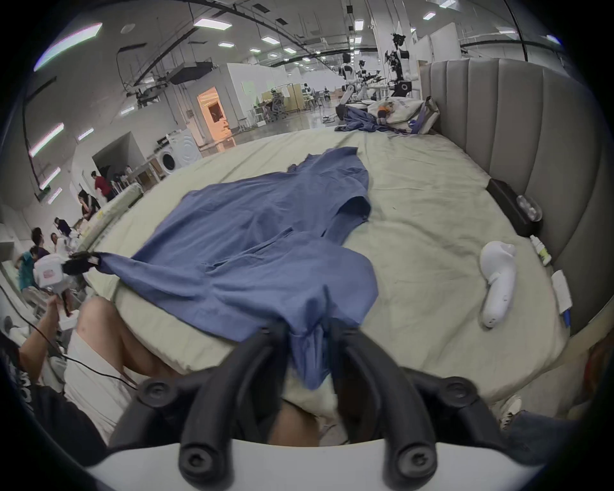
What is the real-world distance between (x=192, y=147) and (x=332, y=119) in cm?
304.2

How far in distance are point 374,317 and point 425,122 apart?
0.798 metres

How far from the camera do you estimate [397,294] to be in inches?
7.74

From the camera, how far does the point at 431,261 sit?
0.212m

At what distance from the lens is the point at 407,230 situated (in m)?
0.257

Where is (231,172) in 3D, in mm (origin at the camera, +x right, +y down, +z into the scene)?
(-297, -291, 643)

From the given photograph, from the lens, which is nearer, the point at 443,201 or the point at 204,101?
the point at 443,201

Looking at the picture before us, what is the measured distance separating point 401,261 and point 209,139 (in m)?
8.276

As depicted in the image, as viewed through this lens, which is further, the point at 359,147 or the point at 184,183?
the point at 184,183

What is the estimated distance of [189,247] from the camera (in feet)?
1.070

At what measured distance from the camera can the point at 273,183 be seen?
448 millimetres

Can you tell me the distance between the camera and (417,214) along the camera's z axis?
10.86 inches

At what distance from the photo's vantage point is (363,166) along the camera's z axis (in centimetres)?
40.7

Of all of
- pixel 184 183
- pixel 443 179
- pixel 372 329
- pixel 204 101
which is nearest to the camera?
pixel 372 329

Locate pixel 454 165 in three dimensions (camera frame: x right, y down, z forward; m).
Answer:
(0.411, -0.224, 0.364)

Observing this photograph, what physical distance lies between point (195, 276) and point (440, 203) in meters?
0.456

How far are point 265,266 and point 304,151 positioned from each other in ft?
1.703

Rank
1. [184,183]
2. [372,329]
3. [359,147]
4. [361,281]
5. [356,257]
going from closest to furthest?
[372,329] → [361,281] → [356,257] → [359,147] → [184,183]

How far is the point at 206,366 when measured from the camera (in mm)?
172

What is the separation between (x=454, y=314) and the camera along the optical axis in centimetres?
15.8

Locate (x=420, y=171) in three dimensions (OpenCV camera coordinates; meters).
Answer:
(0.278, -0.182, 0.367)

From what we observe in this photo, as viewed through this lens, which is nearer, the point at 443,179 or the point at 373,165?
the point at 443,179

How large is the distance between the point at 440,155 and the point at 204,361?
2.384 feet
